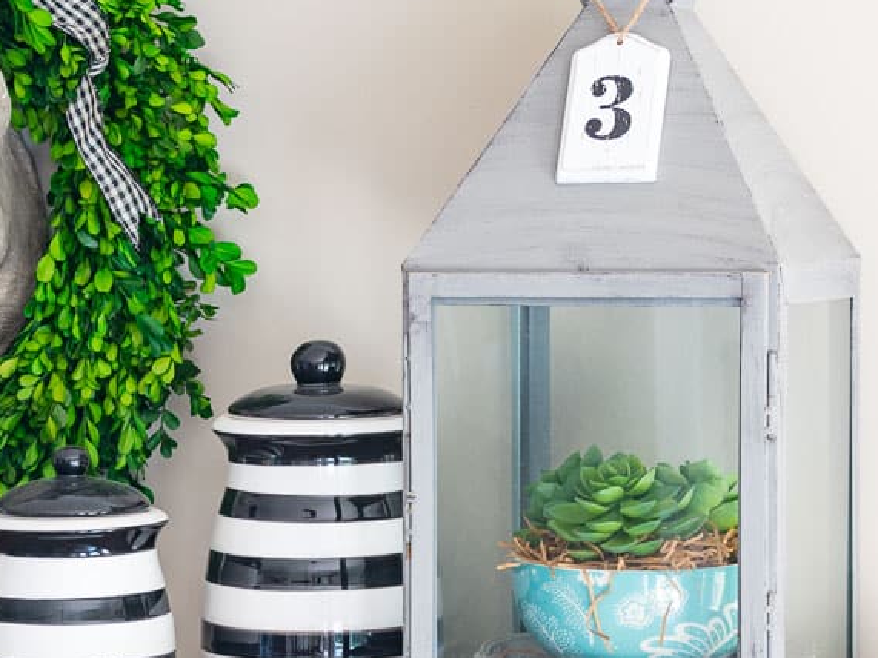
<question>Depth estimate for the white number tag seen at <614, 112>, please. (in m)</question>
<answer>1.76 meters</answer>
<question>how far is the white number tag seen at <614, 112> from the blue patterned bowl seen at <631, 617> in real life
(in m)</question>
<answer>0.32 meters</answer>
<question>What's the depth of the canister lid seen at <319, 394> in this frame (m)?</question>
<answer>1.93 meters</answer>
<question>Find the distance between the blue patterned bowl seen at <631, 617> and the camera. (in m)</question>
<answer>1.74 meters</answer>
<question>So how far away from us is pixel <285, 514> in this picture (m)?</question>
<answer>1.90 meters</answer>
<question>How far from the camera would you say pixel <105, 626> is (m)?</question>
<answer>1.86 meters</answer>
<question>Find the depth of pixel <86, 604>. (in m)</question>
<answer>1.86 meters</answer>
